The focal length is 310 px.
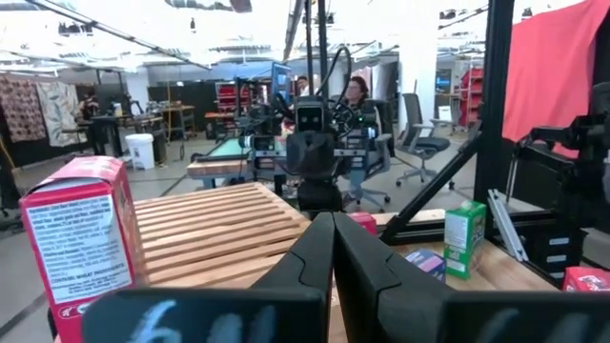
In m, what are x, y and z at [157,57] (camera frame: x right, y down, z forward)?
(-2.347, -1.835, 4.815)

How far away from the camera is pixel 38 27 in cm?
440.2

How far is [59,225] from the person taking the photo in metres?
0.155

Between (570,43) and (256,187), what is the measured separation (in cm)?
325.7

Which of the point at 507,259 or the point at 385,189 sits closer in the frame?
the point at 507,259

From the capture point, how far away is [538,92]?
2843 millimetres

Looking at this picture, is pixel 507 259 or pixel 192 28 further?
pixel 192 28

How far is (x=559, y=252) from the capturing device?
0.689 meters

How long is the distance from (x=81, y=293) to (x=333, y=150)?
0.367m

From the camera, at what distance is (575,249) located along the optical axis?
0.690 metres

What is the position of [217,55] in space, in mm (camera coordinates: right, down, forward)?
(-1437, -1908, 4943)

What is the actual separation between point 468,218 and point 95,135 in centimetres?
549.7

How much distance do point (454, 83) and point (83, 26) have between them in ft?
19.257

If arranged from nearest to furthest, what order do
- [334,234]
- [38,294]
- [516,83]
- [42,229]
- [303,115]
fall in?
1. [334,234]
2. [42,229]
3. [303,115]
4. [38,294]
5. [516,83]

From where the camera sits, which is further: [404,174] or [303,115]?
[404,174]

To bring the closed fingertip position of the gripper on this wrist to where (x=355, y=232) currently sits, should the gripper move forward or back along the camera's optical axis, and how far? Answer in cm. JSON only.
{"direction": "back", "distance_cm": 2.3}

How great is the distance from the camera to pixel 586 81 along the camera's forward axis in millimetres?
2458

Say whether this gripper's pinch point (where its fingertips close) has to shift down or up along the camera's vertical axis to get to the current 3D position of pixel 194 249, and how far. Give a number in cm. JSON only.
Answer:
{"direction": "down", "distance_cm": 6.4}

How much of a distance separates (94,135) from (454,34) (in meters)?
5.921

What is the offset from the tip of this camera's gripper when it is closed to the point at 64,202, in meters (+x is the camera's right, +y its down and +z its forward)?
(-0.133, -0.005, 0.045)

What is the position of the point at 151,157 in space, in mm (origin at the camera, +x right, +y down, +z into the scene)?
(-2377, -256, 4680)

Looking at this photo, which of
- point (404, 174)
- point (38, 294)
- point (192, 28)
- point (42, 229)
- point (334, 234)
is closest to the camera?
point (334, 234)

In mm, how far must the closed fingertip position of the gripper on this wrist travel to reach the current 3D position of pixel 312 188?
517

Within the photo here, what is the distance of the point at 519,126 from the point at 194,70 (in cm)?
455.5

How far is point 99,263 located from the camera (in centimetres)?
16.6

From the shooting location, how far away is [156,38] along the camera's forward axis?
4.738 metres

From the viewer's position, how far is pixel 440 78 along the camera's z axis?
5.215 m
